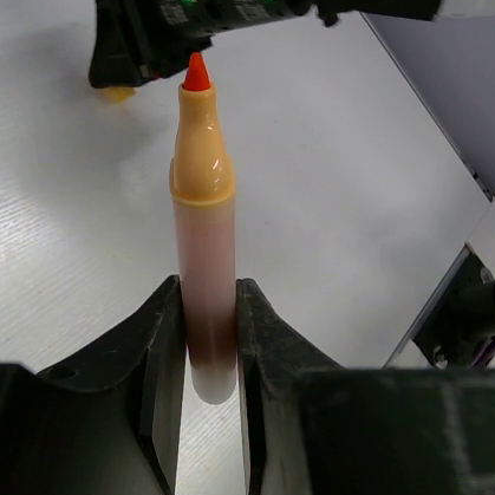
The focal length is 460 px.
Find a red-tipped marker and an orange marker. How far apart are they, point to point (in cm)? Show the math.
Red-tipped marker: at (196, 80), depth ≈ 8.7 cm
Orange marker: at (201, 173), depth ≈ 9.5 cm
Difference in the image plane ≈ 1.7 cm
Depth difference = 9.5 - 8.7 = 0.8 cm
Distance = √(difference in the image plane² + depth difference²) = √(1.7² + 0.8²) = 1.9 cm
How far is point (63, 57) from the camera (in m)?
0.409
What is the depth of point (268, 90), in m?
0.536
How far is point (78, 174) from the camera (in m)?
0.380
